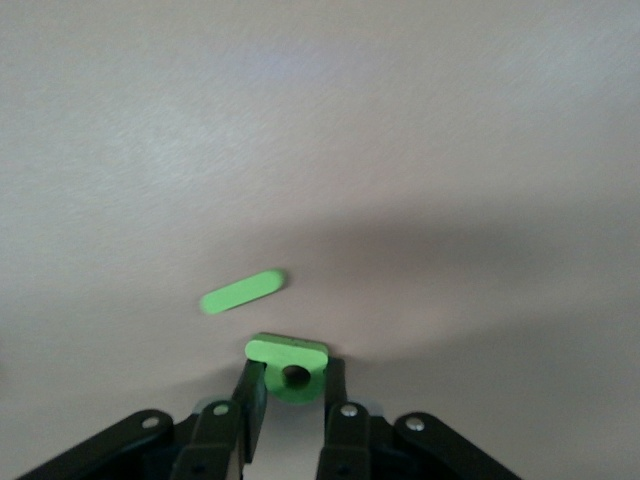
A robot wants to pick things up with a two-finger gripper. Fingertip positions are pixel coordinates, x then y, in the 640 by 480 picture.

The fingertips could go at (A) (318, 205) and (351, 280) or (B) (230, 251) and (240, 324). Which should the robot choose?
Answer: B

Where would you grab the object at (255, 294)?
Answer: [[230, 251], [260, 323]]

